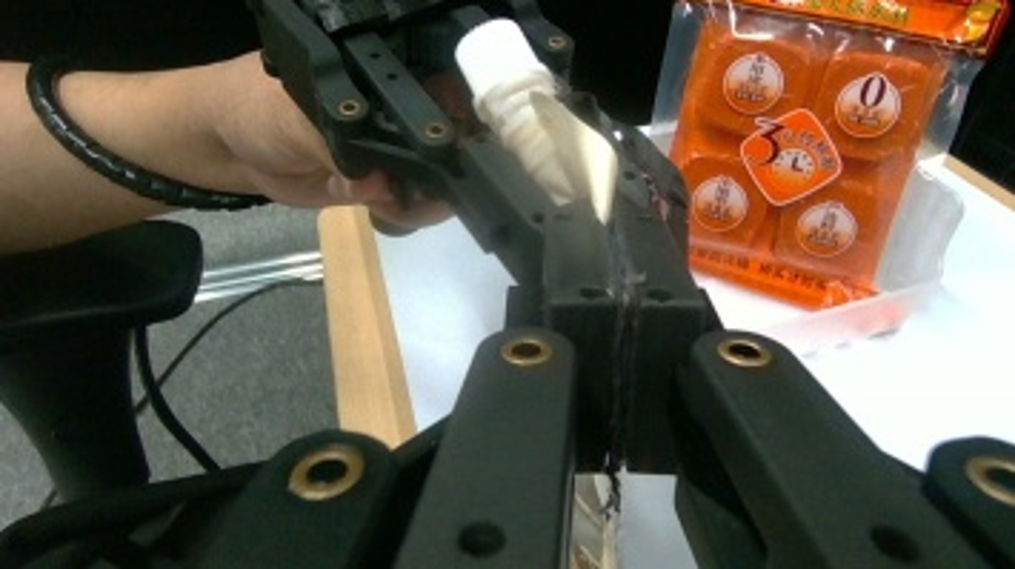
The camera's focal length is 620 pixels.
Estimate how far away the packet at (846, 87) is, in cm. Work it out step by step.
Real span ≈ 17.8 cm
Endpoints: (667, 50), (959, 111)
Span in the image = √((959 − 667)² + (111 − 50)²) = 298 px
Distance from the camera = focal length × real span ÷ span in the image = 620 × 17.8 ÷ 298 = 37.0 cm
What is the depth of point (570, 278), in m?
0.085
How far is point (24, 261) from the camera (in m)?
0.394
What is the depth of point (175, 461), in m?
1.047
